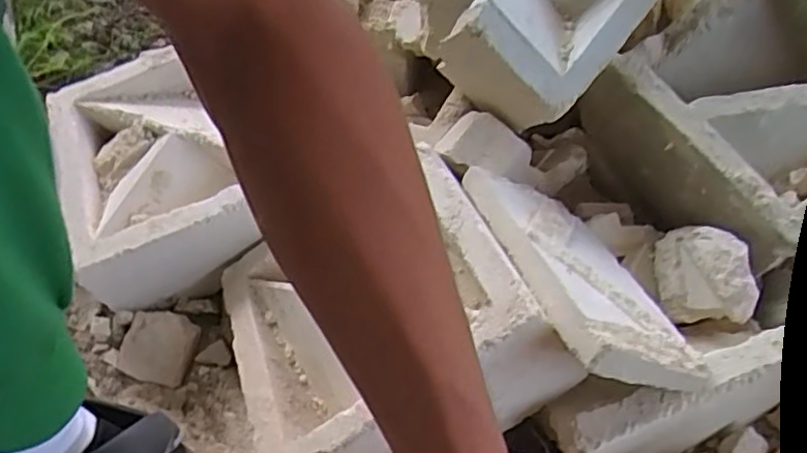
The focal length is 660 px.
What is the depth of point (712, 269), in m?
0.457
